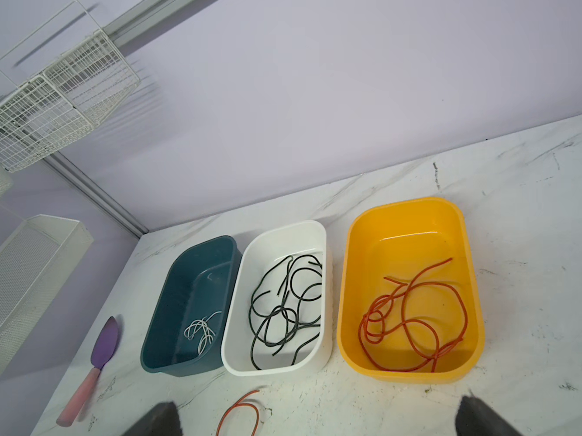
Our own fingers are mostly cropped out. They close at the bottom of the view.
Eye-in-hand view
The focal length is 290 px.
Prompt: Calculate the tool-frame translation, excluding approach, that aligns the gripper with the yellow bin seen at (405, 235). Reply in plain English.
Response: It's 15 cm right and 12 cm down.

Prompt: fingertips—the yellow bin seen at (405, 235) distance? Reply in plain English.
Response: 42 cm in a straight line.

